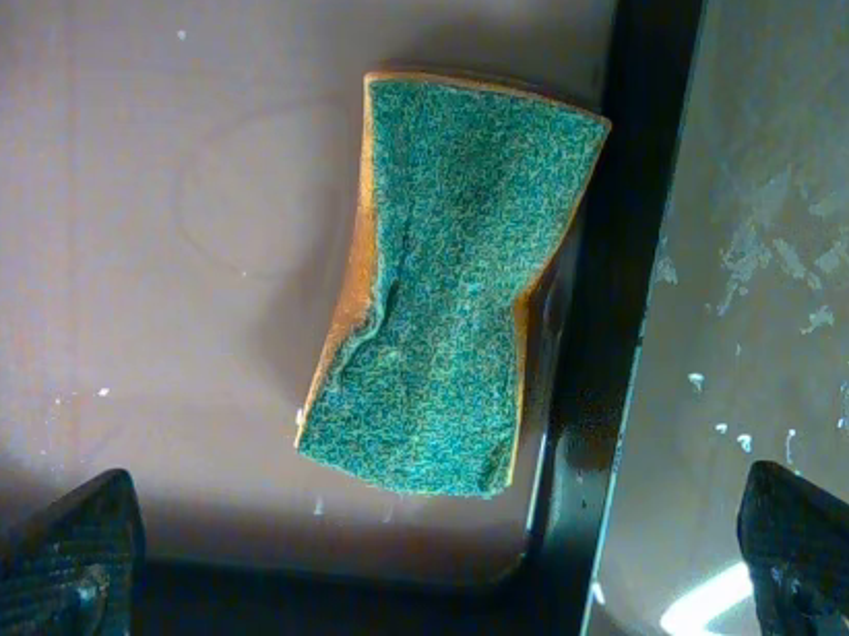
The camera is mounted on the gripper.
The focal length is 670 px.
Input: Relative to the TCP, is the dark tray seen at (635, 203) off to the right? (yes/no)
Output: yes
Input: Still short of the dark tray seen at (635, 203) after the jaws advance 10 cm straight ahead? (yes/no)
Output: no
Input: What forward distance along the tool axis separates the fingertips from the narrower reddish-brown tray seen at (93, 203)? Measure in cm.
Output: approx. 8.8 cm
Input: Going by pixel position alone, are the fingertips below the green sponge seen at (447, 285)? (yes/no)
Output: yes
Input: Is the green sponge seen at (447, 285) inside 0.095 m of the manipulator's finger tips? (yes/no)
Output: yes
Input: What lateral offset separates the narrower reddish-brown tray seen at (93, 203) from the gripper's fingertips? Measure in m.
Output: left 0.089 m
